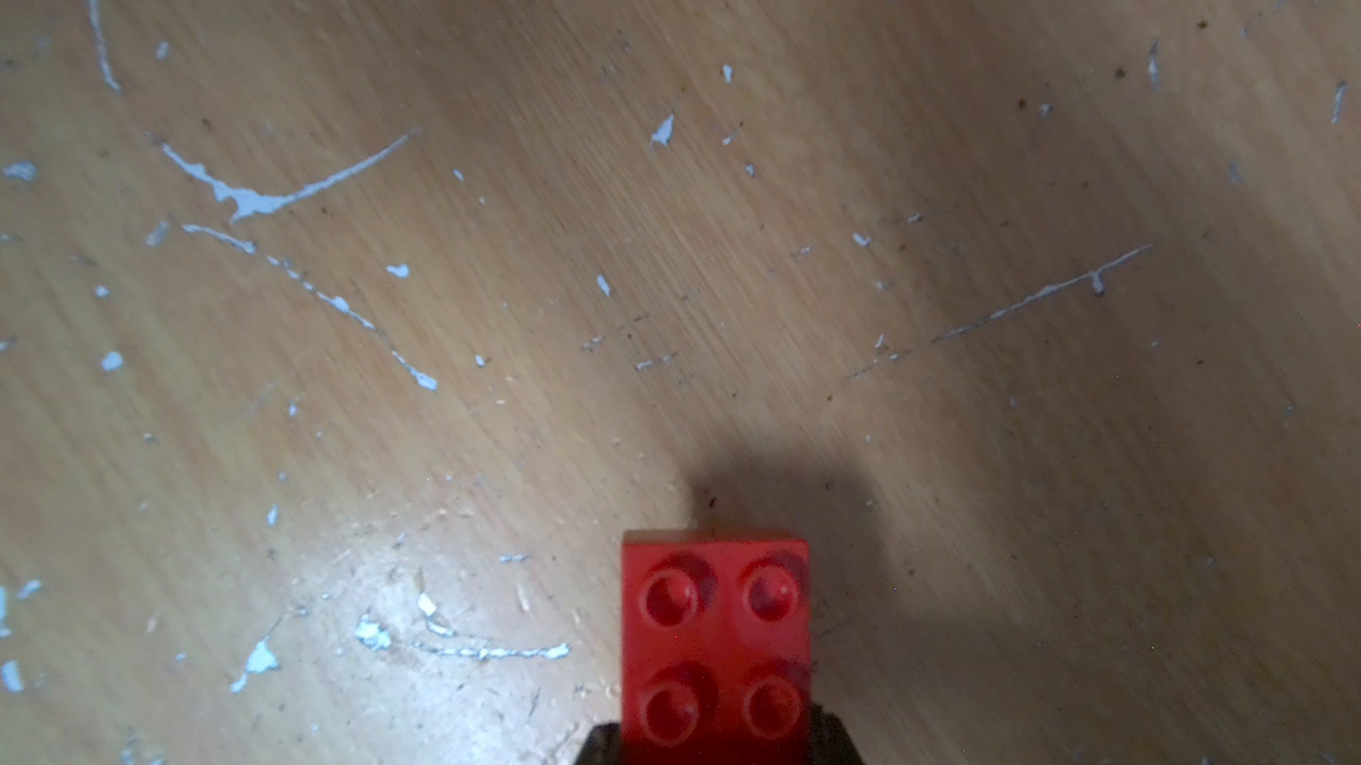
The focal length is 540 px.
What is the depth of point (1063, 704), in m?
0.132
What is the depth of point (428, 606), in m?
0.126
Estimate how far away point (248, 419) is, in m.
0.125
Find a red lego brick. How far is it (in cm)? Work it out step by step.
Pixel: (715, 600)
Endpoints: (622, 733), (807, 733)
Span in the image = 807 - 622 = 185 px
Real span ~ 2.8 cm
Depth = focal length * real span / span in the image = 540 * 2.8 / 185 = 8.2 cm
